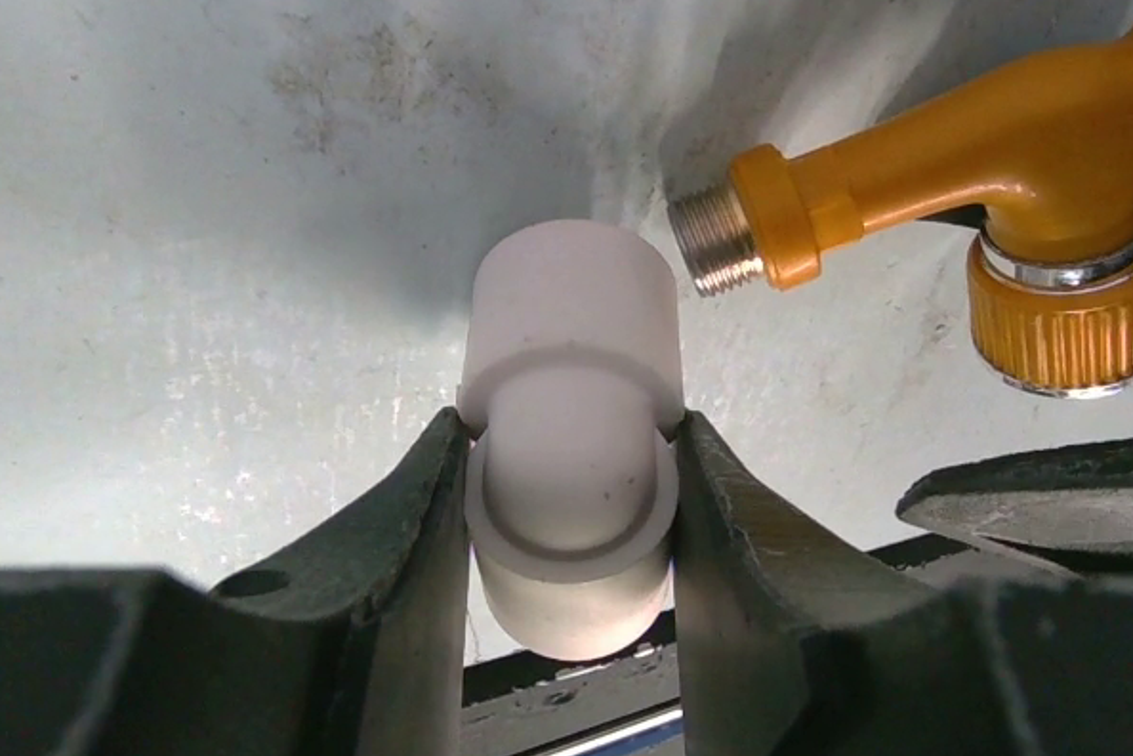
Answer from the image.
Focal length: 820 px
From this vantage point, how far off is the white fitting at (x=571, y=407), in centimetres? Roughly 12 cm.
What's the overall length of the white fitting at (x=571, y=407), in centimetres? Roughly 7 cm.
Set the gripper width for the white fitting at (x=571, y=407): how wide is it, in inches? Roughly 1 in.
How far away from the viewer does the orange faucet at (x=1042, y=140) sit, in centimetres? Roughly 14 cm.
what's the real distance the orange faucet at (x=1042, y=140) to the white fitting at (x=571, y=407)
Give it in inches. Roughly 4 in.
